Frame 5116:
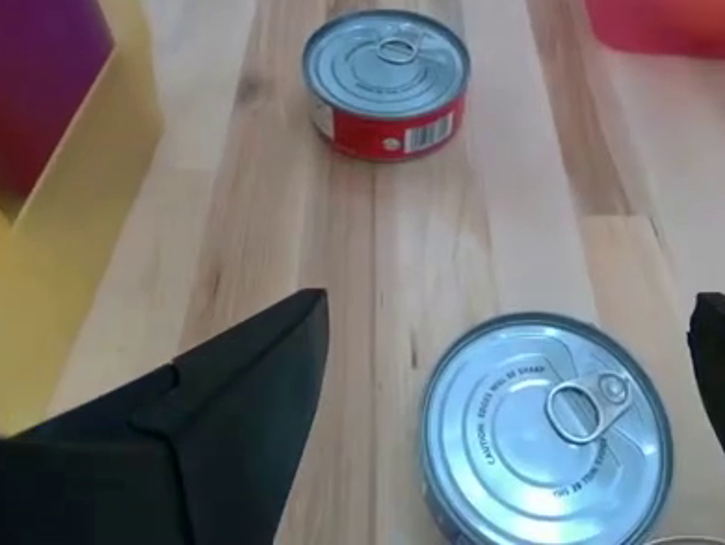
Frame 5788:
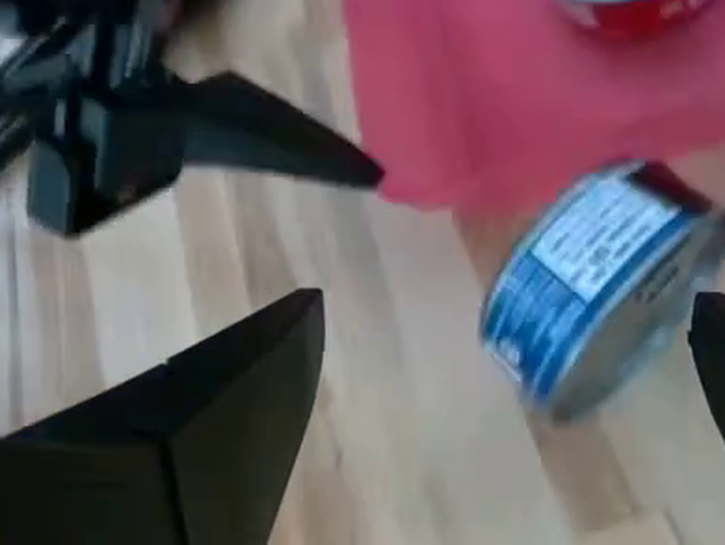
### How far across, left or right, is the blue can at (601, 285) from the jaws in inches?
Right by 1.1 in.

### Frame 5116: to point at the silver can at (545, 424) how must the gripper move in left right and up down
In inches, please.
Right by 0.8 in and down by 3.2 in.

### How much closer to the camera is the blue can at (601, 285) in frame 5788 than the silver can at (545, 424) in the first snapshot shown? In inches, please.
1.9 in.

